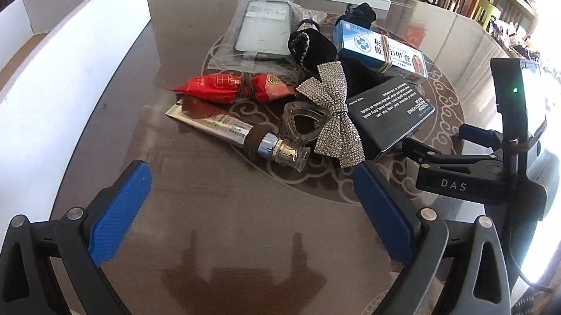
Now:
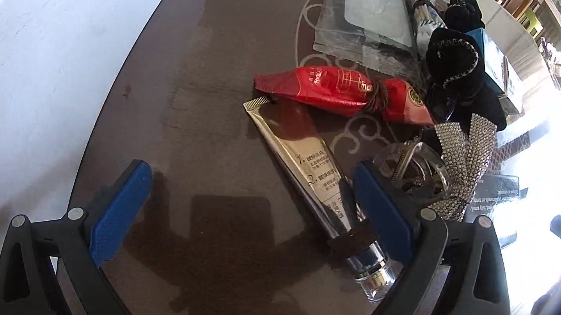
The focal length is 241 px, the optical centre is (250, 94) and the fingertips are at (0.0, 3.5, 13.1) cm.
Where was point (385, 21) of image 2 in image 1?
[270, 42]
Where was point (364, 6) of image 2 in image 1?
[254, 37]
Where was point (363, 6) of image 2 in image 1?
[253, 37]
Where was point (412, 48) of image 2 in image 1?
[291, 55]
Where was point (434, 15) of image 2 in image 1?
[310, 27]
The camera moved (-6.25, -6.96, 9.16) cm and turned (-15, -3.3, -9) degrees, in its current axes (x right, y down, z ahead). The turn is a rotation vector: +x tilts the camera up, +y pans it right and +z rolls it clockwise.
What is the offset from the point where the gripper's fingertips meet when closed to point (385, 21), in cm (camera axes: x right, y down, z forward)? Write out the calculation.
In image 1: (270, 42)
Lens distortion: too large to triangulate
Depth by eye: about 18.1 cm
Right of the camera: about 11.9 cm
Down from the camera: about -6.5 cm
From the fingertips = (right, down, depth) - fingertips = (11.9, -6.5, 18.1) - (0.0, 3.5, 13.1) = (11.9, -10.0, 5.0) cm
Between the fingers? no
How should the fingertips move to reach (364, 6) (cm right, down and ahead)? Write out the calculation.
In image 1: (254, 37)
Lens distortion: too large to triangulate
Depth by eye: about 18.8 cm
Right of the camera: about 10.2 cm
Down from the camera: about -7.9 cm
From the fingertips = (right, down, depth) - fingertips = (10.2, -7.9, 18.8) - (0.0, 3.5, 13.1) = (10.2, -11.4, 5.7) cm
Between the fingers? no
